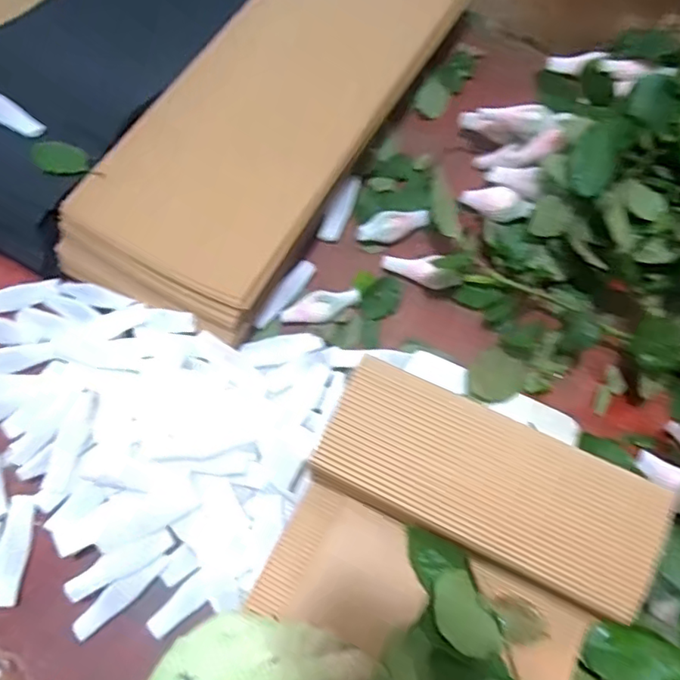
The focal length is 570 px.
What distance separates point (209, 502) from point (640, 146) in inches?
21.19

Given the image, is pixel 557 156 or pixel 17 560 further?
pixel 557 156

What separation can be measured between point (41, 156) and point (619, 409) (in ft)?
2.064

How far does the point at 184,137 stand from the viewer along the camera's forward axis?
1.932 feet

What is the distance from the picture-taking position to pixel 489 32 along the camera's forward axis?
31.07 inches

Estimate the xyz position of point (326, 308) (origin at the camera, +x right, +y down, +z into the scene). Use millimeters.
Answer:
(-14, -33, 587)

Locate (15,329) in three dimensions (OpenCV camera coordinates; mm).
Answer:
(-332, -11, 581)

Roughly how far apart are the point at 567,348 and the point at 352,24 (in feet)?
1.476

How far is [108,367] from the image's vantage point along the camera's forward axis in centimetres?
53.8

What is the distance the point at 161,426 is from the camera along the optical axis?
50.2cm

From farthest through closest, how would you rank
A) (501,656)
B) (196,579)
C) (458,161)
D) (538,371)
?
(458,161) > (538,371) > (196,579) > (501,656)

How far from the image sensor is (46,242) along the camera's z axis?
57.1 centimetres

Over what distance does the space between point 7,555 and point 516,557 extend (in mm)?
425

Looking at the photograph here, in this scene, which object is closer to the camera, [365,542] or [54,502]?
[365,542]

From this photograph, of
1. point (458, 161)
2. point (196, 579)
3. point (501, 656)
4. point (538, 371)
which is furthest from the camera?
point (458, 161)

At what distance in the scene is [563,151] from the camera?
0.573m

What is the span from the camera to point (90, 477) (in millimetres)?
507

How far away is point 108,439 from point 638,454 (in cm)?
49.6

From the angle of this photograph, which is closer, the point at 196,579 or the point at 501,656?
the point at 501,656

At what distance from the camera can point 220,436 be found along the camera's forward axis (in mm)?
495

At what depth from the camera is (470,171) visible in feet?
2.196

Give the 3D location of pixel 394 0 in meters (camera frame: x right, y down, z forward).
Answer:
(0.066, -0.412, 0.696)

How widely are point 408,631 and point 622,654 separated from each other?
0.135m
